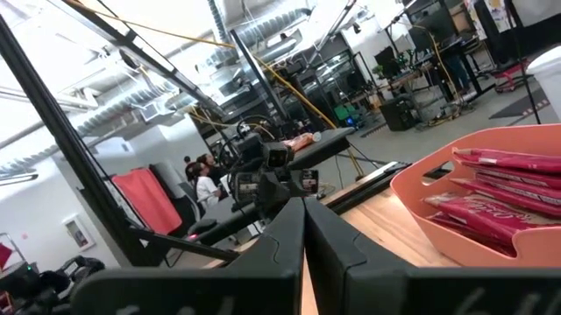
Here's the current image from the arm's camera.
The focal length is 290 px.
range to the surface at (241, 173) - 57.1 cm
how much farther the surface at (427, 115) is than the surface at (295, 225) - 402.4 cm
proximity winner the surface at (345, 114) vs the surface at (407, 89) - the surface at (407, 89)
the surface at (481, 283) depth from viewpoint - 3.5 cm
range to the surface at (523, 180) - 30.0 cm
